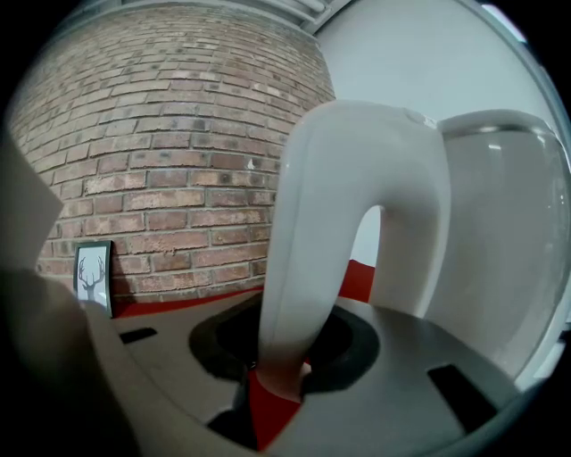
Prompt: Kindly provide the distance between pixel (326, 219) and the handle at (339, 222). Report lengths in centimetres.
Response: 0.6 centimetres

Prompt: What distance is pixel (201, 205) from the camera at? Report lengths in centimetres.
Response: 34.4 centimetres

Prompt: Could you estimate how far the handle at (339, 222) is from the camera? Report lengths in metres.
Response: 0.055 metres

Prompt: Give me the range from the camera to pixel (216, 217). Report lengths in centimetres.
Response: 36.7 centimetres

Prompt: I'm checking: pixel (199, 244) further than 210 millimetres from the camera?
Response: yes

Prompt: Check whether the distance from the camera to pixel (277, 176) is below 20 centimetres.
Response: no

